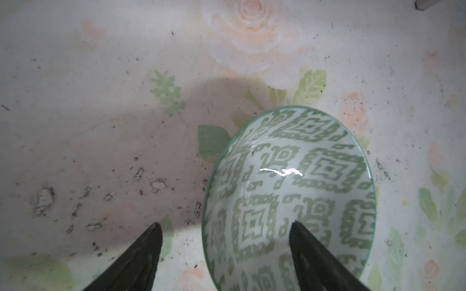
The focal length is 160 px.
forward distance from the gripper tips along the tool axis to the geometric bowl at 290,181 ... 5.2 centimeters
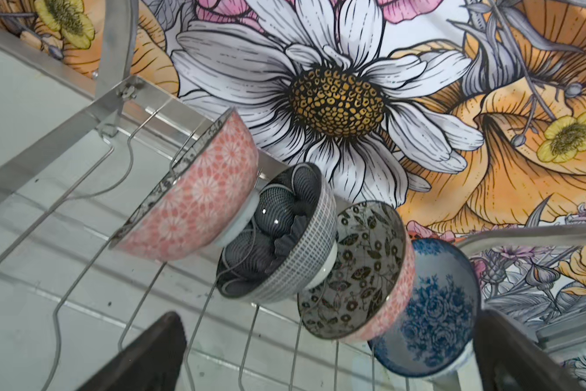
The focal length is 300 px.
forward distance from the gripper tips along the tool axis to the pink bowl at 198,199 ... 8.0 centimeters
